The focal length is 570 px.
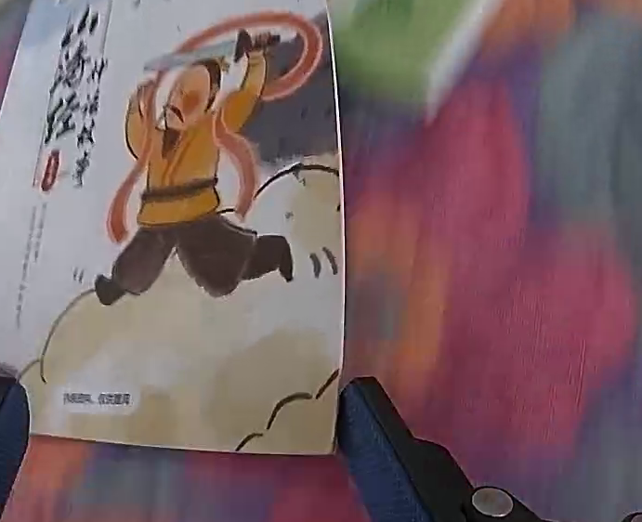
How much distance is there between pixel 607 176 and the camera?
0.129 m

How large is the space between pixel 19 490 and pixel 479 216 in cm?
17.1

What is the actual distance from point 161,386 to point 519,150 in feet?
0.392

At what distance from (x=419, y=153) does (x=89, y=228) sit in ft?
0.397

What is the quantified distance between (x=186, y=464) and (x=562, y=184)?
0.404 ft

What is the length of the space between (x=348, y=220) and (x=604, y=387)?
79 mm

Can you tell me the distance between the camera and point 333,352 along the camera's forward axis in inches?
5.68

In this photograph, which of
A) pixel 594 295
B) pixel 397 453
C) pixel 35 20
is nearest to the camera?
pixel 397 453

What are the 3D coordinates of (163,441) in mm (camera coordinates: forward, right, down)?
(154, -43, 52)

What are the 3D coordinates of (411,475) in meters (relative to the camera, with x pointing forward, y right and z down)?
(0.090, 0.016, 0.035)

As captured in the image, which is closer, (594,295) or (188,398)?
(594,295)

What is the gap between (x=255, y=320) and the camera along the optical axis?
6.14 inches

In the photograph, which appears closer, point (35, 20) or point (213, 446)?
point (213, 446)

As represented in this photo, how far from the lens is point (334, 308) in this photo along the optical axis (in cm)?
14.8

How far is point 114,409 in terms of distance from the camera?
16.5 centimetres

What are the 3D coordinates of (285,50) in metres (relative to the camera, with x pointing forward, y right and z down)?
(0.183, -0.010, -0.070)

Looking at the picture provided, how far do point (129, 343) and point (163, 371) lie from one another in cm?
1.8

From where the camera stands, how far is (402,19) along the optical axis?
0.549ft

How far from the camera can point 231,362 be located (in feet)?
0.507

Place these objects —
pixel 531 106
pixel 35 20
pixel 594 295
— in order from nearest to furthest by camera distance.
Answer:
pixel 594 295, pixel 531 106, pixel 35 20

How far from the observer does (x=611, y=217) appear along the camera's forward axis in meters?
0.126

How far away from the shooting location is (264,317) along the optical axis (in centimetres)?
15.5

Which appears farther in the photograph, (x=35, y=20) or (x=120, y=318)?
(x=35, y=20)
